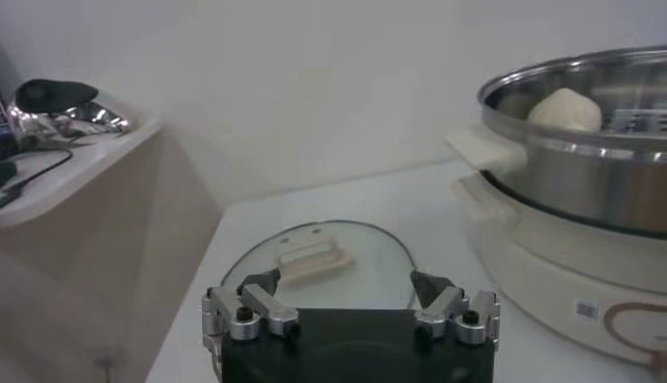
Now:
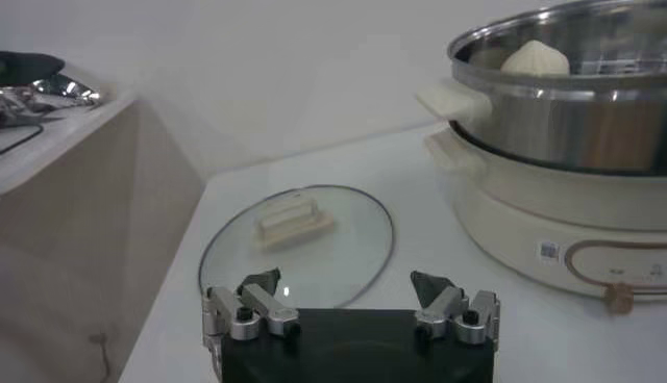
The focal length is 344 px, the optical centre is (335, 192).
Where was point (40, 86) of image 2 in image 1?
[72, 113]
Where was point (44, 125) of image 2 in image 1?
[73, 150]
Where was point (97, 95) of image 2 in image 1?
[125, 122]
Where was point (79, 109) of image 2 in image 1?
[107, 136]
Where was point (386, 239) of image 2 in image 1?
[407, 282]
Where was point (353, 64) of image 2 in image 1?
[377, 100]
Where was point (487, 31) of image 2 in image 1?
[517, 77]
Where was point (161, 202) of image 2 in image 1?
[178, 227]
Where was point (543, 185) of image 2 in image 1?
[581, 241]
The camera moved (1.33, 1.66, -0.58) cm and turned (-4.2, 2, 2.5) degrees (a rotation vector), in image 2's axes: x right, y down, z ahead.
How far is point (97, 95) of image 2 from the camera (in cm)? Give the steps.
Match in image 1: (125, 122)
Lens distortion: small
Without the rotation = (125, 122) rotated by (4.2, -2, -2.5) degrees = (101, 103)
Parallax in y = 103 - 95 = 8 px, too small to triangulate
Depth ≈ 56.8 cm
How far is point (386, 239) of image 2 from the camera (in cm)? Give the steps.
Match in image 1: (407, 282)
Lens distortion: small
Without the rotation = (407, 282) rotated by (4.2, -2, -2.5) degrees = (397, 252)
Parallax in y = 252 - 239 = 13 px
Pixels from centre = 252 - 192 = 60 px
Depth = (focal length × move down - pixels from centre × move ahead) / parallax = (344 × 1.66 - 60 × (-0.58)) / 13 = (571.04 - (-34.8)) / 13 = 605.84 / 13 = 46.6 cm
